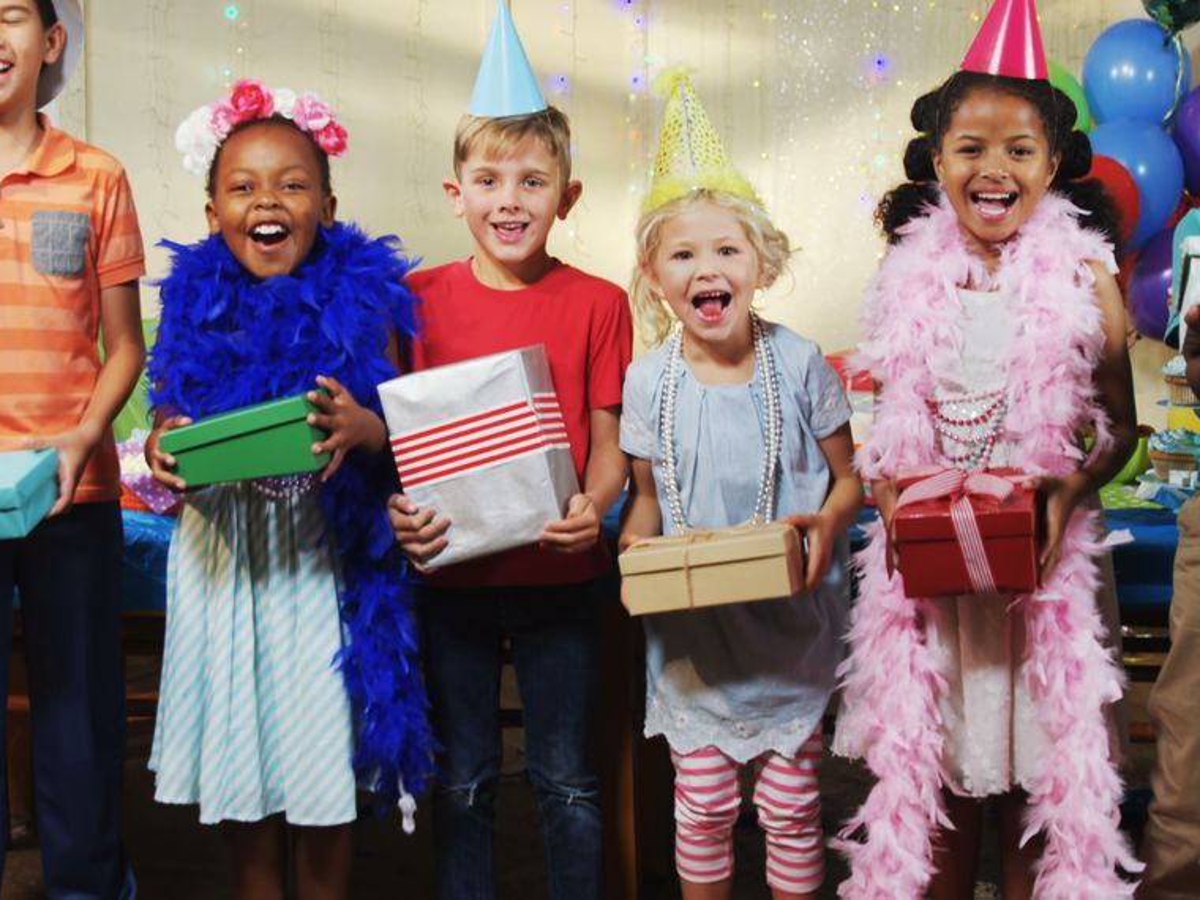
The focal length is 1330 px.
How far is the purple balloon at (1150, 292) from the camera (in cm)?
403.9
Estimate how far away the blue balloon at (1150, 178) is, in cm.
386.5
